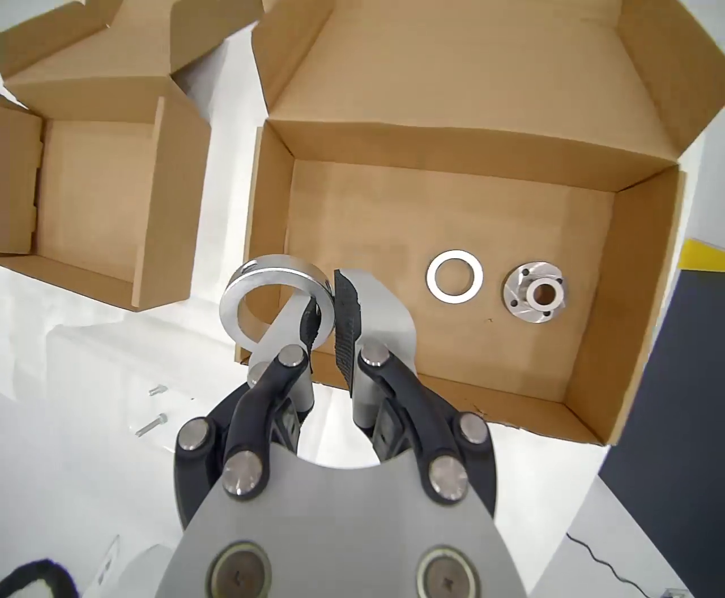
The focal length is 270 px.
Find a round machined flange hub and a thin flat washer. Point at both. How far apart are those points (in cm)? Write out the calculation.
Round machined flange hub: pixel (519, 295), depth ≈ 24.6 cm
Thin flat washer: pixel (431, 276), depth ≈ 26.1 cm
Difference in the image plane ≈ 8.1 cm
Depth difference = 26.1 - 24.6 = 1.5 cm
Straight-line distance = √(difference in the image plane² + depth difference²) = √(8.1² + 1.5²) = 8.2 cm
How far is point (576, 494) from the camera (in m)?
0.262
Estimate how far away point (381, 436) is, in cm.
8.5
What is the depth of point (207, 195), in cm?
32.1
